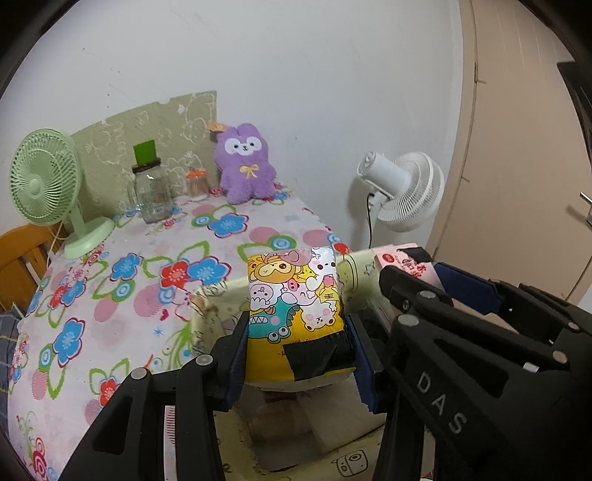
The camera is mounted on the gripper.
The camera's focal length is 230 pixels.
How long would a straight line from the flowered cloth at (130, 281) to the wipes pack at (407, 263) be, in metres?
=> 0.386 metres
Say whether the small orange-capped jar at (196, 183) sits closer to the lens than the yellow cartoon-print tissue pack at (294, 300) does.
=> no
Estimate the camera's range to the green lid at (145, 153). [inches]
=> 14.3 inches
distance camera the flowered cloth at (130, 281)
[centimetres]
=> 30.0 centimetres
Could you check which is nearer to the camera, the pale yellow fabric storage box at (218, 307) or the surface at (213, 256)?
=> the pale yellow fabric storage box at (218, 307)
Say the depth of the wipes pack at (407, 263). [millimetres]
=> 137 millimetres
